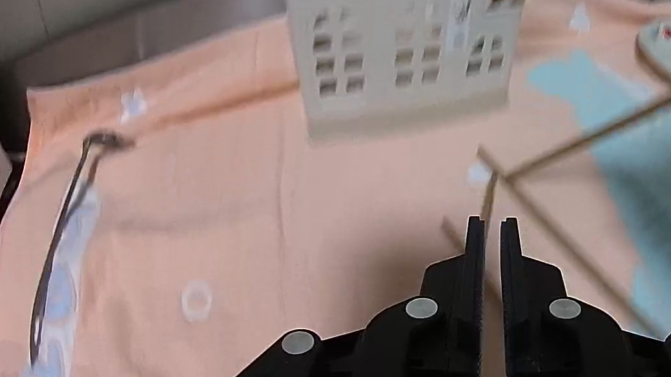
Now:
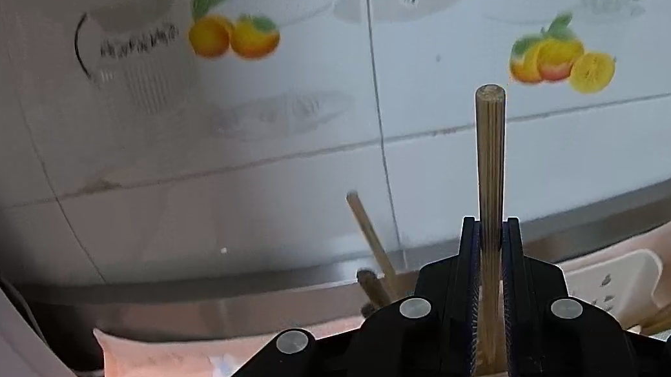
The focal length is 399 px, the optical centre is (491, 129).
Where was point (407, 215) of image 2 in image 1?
out of view
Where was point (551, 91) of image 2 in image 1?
out of view
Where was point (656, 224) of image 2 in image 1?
out of view
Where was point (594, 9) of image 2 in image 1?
out of view
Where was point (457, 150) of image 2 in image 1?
out of view
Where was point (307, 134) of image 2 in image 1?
out of view
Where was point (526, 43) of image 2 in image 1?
out of view
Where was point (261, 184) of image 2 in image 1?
out of view
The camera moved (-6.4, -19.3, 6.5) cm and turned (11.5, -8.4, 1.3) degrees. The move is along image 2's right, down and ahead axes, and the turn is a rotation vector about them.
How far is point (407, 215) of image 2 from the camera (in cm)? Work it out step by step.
Match in image 1: out of view, so can't triangulate
Depth ≈ 32.2 cm
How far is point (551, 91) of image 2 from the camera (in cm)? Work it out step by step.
Match in image 1: out of view, so can't triangulate
Depth ≈ 31.8 cm
